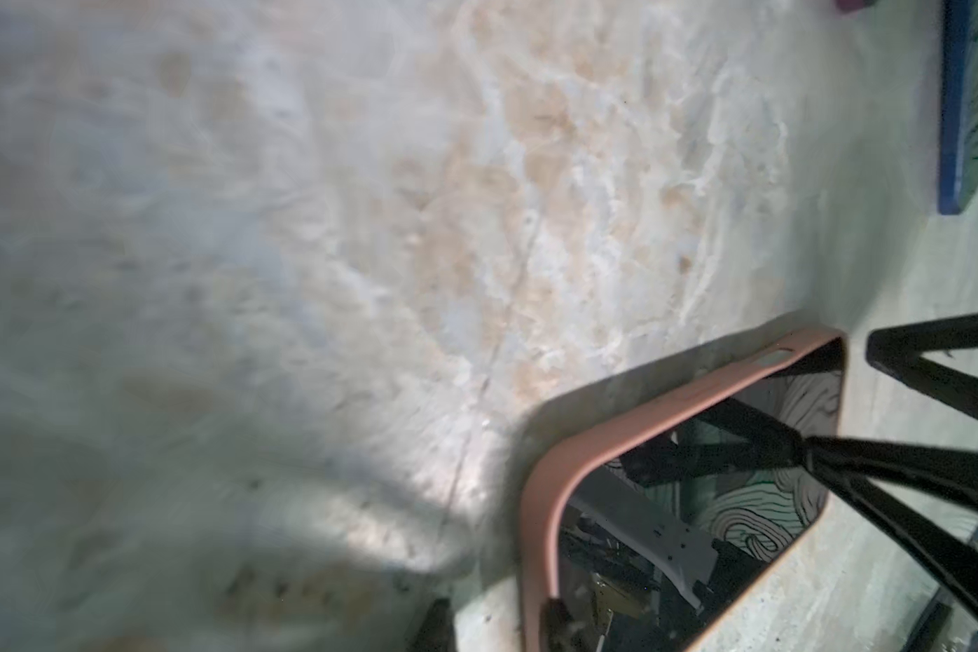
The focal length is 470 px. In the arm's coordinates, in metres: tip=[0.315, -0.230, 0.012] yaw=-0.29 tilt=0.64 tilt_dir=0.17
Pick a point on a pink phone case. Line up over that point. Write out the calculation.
Pink phone case: pixel (590, 449)
Where the gripper would land: (470, 603)
Offset right in the image ≈ 0.023 m
Offset up in the image ≈ 0.030 m
Image right, in the arm's axes = (cos(yaw), sin(yaw)) = (cos(-0.29), sin(-0.29)) = (0.958, -0.286)
Image up, in the arm's axes = (-sin(yaw), cos(yaw)) = (0.286, 0.958)
Move = offset right * image right + offset up * image up = 0.023 * (0.958, -0.286) + 0.030 * (0.286, 0.958) = (0.031, 0.022) m
Target = tip + move = (0.315, -0.230) + (0.031, 0.022) = (0.346, -0.208) m
Distance to move = sqrt(0.031^2 + 0.022^2) = 0.038 m
Lined up to begin with (within 0.02 m)? 0.038 >= 0.02, so no
